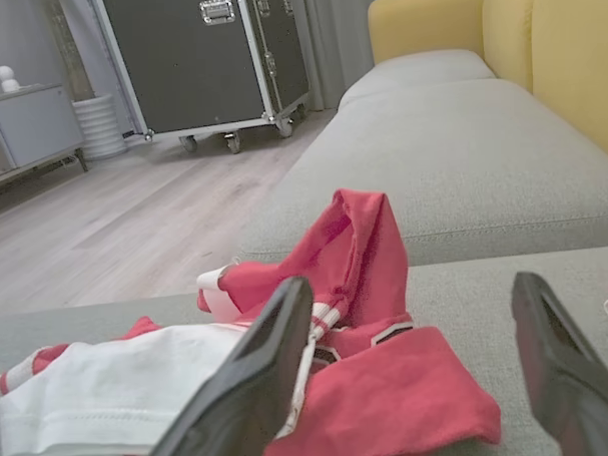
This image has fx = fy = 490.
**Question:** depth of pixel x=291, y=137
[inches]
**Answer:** about 112.7 in

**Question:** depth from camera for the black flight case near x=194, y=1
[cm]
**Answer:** about 250.3 cm

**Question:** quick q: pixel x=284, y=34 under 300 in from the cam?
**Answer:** yes

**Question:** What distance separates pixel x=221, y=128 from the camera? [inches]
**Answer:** about 107.1 in

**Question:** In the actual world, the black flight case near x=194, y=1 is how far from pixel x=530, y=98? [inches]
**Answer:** about 74.9 in

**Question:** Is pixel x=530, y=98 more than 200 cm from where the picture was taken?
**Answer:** no

